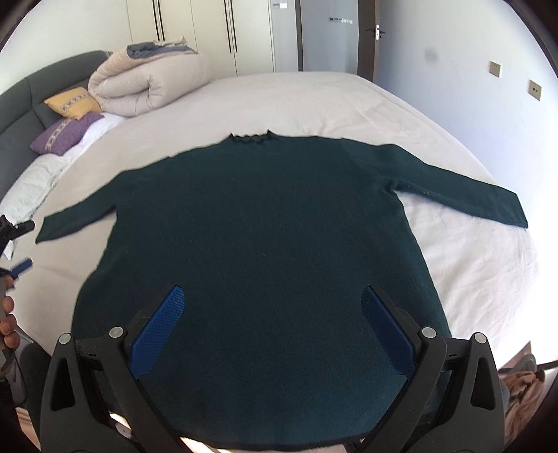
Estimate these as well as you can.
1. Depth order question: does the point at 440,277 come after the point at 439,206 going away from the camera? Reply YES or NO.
NO
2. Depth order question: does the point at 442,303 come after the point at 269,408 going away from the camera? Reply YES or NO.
YES
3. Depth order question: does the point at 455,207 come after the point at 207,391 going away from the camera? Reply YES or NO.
YES
